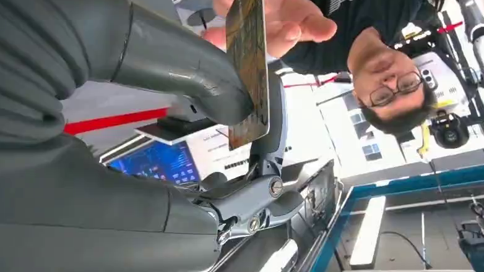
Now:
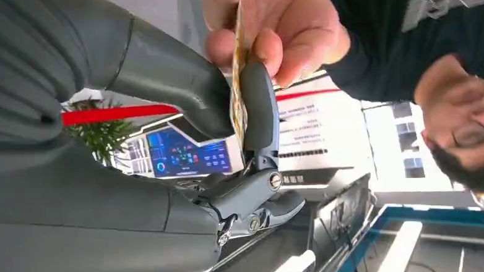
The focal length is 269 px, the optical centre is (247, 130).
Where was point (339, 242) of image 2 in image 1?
[316, 228]
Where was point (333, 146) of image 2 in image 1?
[296, 143]
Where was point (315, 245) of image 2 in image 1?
[295, 234]
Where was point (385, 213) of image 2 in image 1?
[352, 194]
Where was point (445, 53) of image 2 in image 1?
[365, 28]
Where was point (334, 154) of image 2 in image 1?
[298, 150]
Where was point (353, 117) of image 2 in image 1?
[311, 114]
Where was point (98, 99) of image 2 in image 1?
hidden
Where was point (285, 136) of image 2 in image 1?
hidden
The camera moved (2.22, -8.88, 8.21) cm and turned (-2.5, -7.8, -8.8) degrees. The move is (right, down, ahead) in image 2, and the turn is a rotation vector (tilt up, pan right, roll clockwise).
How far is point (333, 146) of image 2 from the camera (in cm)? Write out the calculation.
Match in image 1: (296, 143)
Lens distortion: small
Corrected for the turn = (296, 143) rotated by (2.5, 7.8, 8.8) degrees = (333, 142)
Parallax in y = 142 - 146 = -4 px, too small to triangulate
Depth by eye ≈ 531.5 cm
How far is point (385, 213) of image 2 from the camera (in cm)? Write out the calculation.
Match in image 1: (352, 194)
Lens distortion: small
Corrected for the turn = (352, 194) rotated by (2.5, 7.8, 8.8) degrees = (384, 204)
Parallax in y = 204 - 213 = -9 px, too small to triangulate
Depth by eye ≈ 363.9 cm
